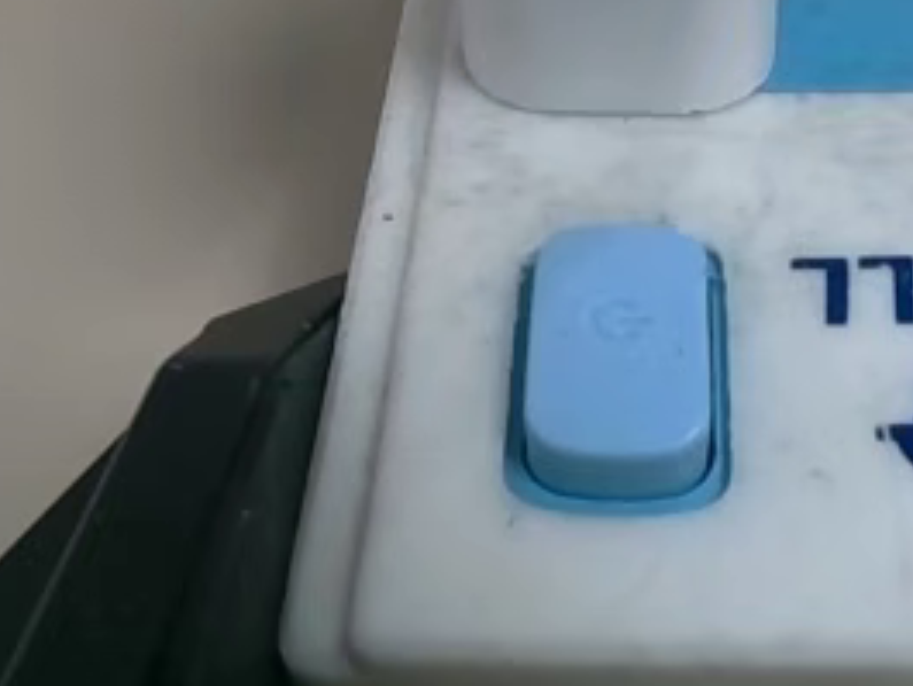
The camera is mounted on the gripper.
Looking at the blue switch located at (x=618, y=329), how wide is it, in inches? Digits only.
0.5

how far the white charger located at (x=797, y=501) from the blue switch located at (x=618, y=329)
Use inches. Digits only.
0.6

